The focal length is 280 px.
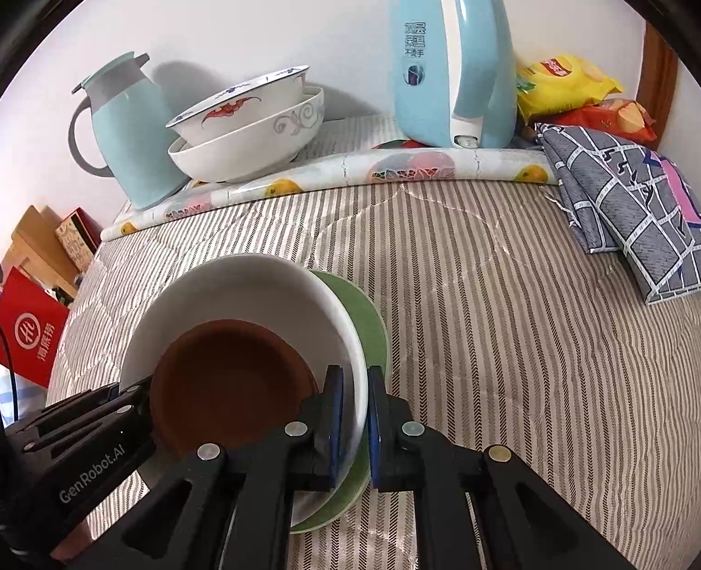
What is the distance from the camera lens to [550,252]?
0.616ft

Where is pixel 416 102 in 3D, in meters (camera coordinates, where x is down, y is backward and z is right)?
(-0.189, -0.241, 0.066)

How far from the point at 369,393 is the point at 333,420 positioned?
1.8 cm

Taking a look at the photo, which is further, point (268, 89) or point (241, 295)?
point (268, 89)

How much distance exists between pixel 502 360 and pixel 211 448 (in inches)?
6.30

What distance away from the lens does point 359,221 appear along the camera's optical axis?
9.19 inches

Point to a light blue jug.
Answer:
(124, 128)

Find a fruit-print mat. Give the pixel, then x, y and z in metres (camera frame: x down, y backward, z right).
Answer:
(329, 177), at (-0.100, -0.249, -0.020)

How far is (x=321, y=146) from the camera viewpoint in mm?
321

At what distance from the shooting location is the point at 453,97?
0.205 m

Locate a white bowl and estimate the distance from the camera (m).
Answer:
(238, 288), 0.135 m

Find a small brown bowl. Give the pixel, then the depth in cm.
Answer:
[230,375], 11.6 cm

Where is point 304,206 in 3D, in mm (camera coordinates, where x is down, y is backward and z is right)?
(-75, -258, -43)

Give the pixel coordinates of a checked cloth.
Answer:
[637,209]

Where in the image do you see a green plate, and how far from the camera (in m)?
[371,320], 0.136 m

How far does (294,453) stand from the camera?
2.65 inches

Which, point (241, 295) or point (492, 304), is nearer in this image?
point (241, 295)

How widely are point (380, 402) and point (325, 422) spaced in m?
0.019

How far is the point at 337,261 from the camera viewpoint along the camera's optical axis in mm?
213

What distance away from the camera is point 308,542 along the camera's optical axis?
0.355 feet

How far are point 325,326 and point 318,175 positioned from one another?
0.180 meters

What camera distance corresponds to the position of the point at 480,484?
0.056 meters

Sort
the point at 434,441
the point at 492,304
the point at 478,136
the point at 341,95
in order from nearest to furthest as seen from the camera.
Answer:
the point at 434,441 → the point at 492,304 → the point at 478,136 → the point at 341,95
